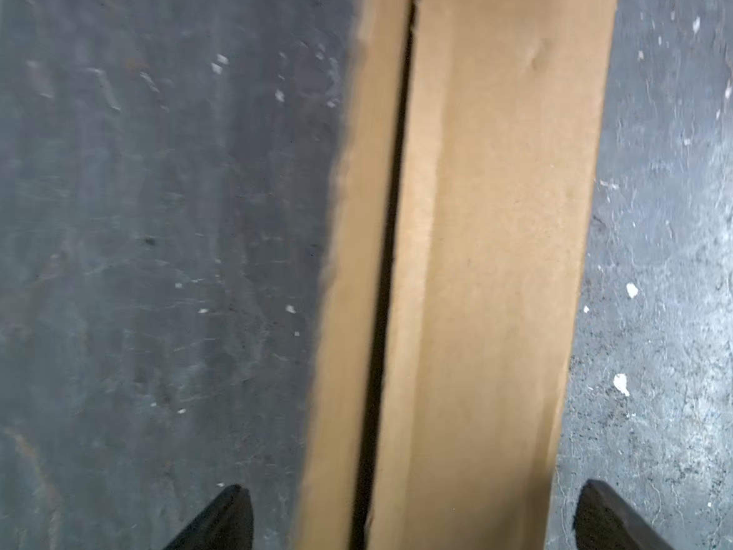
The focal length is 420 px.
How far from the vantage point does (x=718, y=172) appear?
0.214 metres

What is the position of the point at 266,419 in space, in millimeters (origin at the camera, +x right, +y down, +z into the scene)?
(-68, 95, 307)

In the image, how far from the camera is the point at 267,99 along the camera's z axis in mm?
301

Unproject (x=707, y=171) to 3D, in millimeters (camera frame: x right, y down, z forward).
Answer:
(192, -54, 215)

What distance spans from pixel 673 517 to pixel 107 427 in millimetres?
397

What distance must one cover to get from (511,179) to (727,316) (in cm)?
21.1

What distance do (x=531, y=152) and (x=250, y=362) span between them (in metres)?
0.260

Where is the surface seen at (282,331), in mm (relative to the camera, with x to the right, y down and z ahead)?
(-57, 37, 302)

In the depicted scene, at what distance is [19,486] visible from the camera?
0.380 metres

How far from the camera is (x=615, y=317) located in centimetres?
23.2

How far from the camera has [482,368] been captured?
0.096 meters

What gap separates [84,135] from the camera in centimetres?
35.1

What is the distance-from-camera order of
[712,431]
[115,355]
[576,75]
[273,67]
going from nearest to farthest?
[576,75], [712,431], [273,67], [115,355]

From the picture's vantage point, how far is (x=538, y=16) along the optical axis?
94mm

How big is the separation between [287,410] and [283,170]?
0.513ft

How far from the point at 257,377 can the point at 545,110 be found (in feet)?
0.871

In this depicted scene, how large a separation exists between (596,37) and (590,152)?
25 mm

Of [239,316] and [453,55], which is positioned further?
[239,316]

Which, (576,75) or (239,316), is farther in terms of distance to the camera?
(239,316)

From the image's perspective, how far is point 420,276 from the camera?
0.097 meters

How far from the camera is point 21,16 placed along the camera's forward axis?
0.368 meters

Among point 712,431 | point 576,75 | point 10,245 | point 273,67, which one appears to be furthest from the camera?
point 10,245
